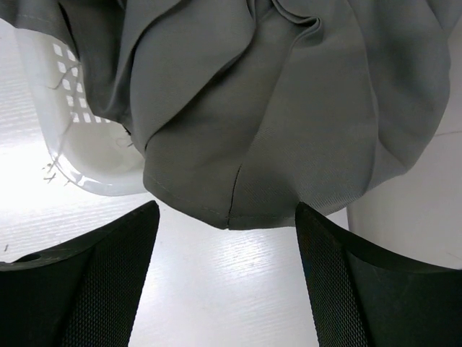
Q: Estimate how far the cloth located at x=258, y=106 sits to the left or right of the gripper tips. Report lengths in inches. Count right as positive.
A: 0.8
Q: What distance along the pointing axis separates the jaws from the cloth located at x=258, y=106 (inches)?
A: 3.4
